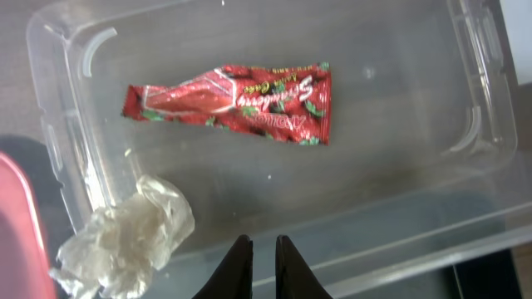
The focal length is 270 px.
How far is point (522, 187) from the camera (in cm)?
19.7
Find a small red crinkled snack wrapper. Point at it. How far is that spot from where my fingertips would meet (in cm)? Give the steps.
Where the fingertips would meet: at (262, 247), depth ≈ 9.5 cm
Small red crinkled snack wrapper: at (268, 103), depth ≈ 17.8 cm
Forward = object depth - fingertip depth = 17.8 - 9.5 = 8.3 cm
Right of the fingertips ≈ 0.4 cm
Down from the fingertips ≈ -6.5 cm
Total distance = √(forward² + right² + down²) = √(8.3² + 0.4² + (-6.5)²) = 10.5 cm
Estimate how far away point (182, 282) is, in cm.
18.8
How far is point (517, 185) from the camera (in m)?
0.197
